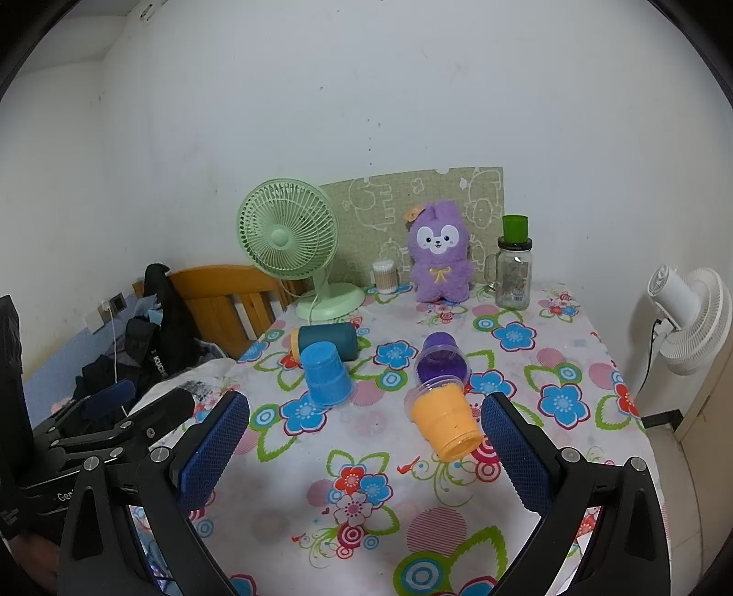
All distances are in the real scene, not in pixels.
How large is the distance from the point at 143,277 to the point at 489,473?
148.9 centimetres

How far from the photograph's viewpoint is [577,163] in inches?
17.53

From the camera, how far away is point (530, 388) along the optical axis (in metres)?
0.34

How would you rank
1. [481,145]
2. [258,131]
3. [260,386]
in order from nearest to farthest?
[260,386]
[481,145]
[258,131]

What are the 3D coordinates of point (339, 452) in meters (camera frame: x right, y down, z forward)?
(-0.030, 0.174, 0.325)

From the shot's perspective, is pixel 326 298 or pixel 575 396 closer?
pixel 575 396

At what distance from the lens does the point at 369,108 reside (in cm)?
52.9

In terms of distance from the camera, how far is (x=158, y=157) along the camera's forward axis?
717mm

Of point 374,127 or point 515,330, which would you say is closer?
point 515,330

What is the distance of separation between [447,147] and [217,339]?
3.410ft

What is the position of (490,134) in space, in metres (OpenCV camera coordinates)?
(0.283, -0.398, 0.488)

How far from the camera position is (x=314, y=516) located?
24.7 centimetres

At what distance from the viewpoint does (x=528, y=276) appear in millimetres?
484

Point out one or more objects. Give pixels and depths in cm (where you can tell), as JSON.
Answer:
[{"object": "white fan", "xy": [687, 312]}, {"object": "orange cup", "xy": [445, 421], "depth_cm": 27.4}, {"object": "light blue cup", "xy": [326, 375], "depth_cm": 37.7}, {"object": "purple cup", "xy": [441, 360], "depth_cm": 37.8}]

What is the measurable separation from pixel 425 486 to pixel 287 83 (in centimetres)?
86.5

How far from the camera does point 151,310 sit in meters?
0.91

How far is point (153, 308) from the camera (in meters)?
0.92

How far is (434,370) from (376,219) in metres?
0.43
